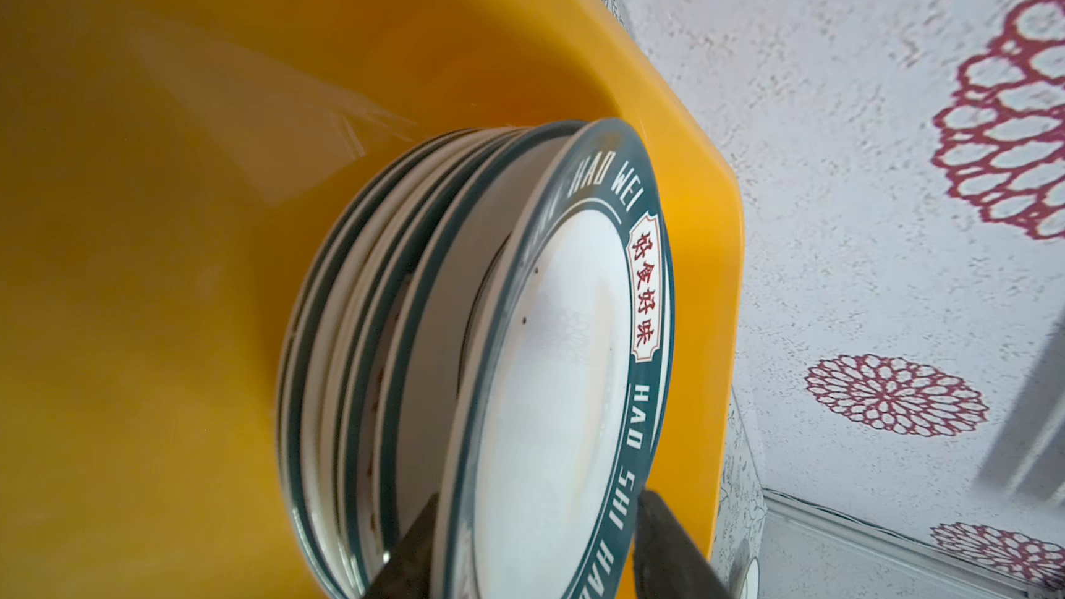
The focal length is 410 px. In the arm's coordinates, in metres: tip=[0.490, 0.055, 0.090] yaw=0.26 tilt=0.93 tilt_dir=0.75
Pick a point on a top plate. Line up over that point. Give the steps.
Top plate: at (557, 421)
Where the gripper would land: (476, 481)
Error right in the image ≈ 0.043 m
Error up in the image ≈ 0.000 m
Image right, in the arm's axes = (cos(yaw), sin(yaw)) = (cos(0.26), sin(0.26)) = (0.966, 0.257)
Image up, in the arm's axes = (-sin(yaw), cos(yaw)) = (-0.257, 0.966)
Move = error right × image right + error up × image up = 0.043 × (0.966, 0.257) + 0.000 × (-0.257, 0.966) = (0.042, 0.011) m
Target = tip + move = (0.490, 0.055) + (0.042, 0.011) = (0.532, 0.066) m
Distance to move = √(0.042² + 0.011²) = 0.043 m
Lined up before moving (within 0.02 m)? 0.043 ≥ 0.02, so no
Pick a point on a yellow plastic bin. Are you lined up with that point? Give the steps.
Yellow plastic bin: at (224, 57)
Where the gripper would land: (476, 481)
Error right in the image ≈ -0.035 m
Error up in the image ≈ 0.105 m
Image right, in the arm's axes = (cos(yaw), sin(yaw)) = (cos(0.26), sin(0.26)) = (0.966, 0.257)
Image up, in the arm's axes = (-sin(yaw), cos(yaw)) = (-0.257, 0.966)
Move = error right × image right + error up × image up = -0.035 × (0.966, 0.257) + 0.105 × (-0.257, 0.966) = (-0.061, 0.092) m
Target = tip + move = (0.490, 0.055) + (-0.061, 0.092) = (0.429, 0.147) m
Distance to move = √((-0.061)² + 0.092²) = 0.110 m
Lined up (within 0.02 m)? 0.110 ≥ 0.02, so no
